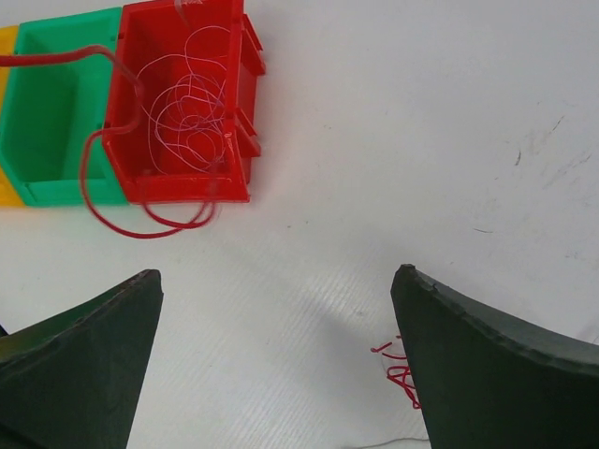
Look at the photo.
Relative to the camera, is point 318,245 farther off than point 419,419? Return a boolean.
true
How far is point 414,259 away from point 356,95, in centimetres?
about 16.3 cm
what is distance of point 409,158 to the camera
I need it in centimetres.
about 36.0 cm
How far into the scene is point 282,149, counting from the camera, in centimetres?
about 38.8 cm
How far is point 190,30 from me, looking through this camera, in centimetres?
about 37.8 cm
